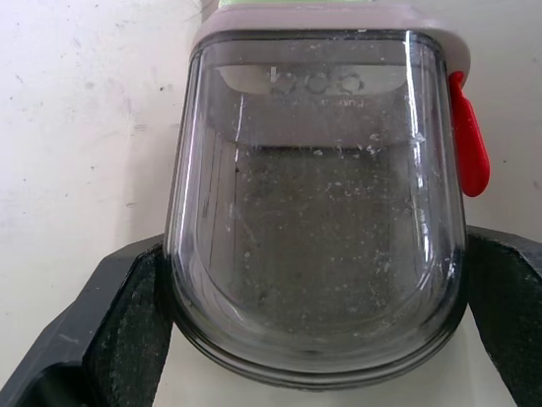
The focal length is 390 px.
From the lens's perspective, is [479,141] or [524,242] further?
[479,141]

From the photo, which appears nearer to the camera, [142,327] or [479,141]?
[142,327]

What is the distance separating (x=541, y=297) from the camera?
0.208ft

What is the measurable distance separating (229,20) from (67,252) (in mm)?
81

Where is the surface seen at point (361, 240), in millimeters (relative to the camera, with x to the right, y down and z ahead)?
(19, 8, 82)

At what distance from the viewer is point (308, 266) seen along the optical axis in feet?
0.27

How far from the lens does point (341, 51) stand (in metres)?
0.09

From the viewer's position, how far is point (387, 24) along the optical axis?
9.4cm

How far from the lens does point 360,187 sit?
8.6cm

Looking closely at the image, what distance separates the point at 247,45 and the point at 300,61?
0.044 ft

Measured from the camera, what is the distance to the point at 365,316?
77mm

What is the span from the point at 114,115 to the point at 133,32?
3.9 cm

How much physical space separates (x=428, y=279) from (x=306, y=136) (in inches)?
1.62

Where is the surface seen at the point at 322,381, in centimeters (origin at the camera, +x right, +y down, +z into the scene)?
(1.0, 3.6, 7.7)

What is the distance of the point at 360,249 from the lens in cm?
8.1

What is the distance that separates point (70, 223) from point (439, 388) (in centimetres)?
11.2

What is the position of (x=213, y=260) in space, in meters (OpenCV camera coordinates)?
(-0.012, 0.012, 0.081)

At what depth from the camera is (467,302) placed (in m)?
0.08

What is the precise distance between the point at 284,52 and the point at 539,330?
0.08m

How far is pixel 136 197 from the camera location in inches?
4.78
